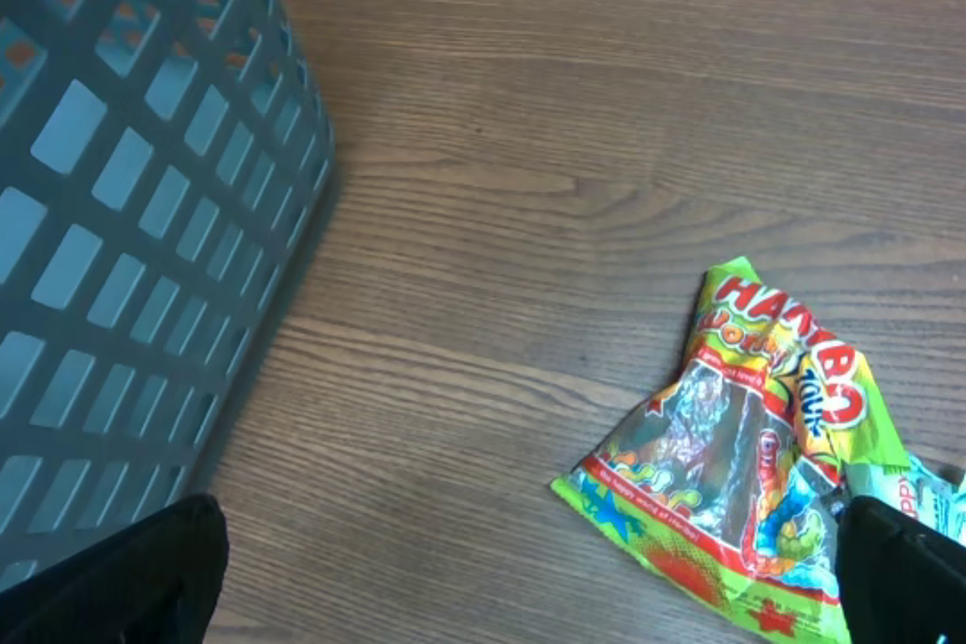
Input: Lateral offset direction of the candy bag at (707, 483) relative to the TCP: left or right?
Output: right
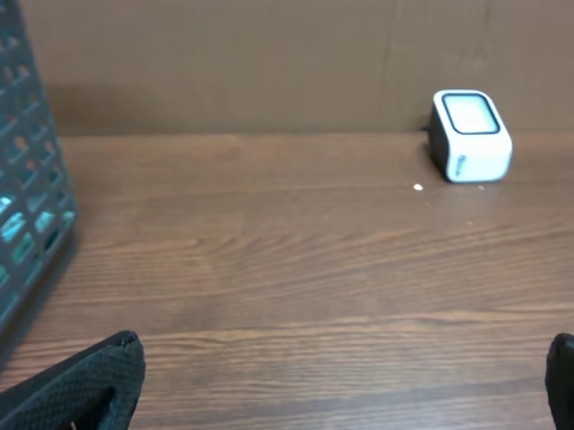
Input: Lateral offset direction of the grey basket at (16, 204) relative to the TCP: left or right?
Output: left
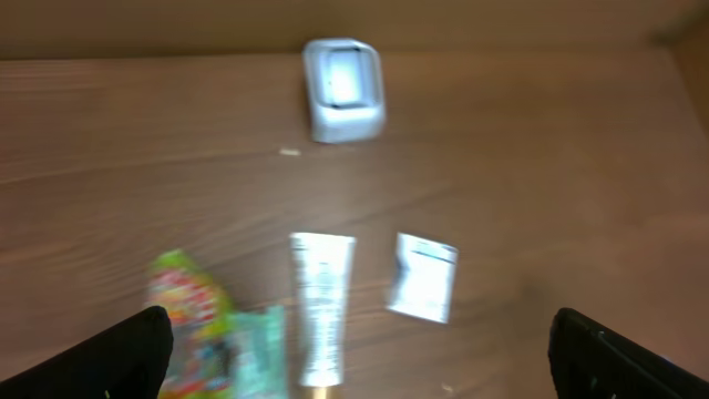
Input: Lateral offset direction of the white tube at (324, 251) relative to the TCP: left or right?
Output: left
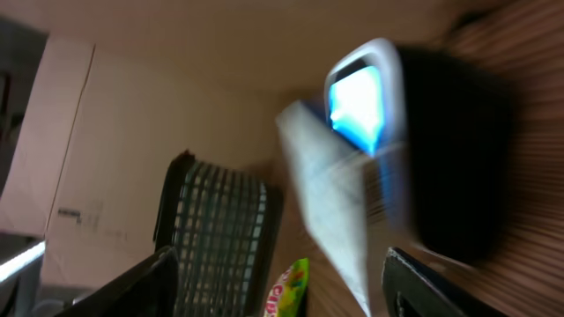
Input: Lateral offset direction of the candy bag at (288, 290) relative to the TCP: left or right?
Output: right
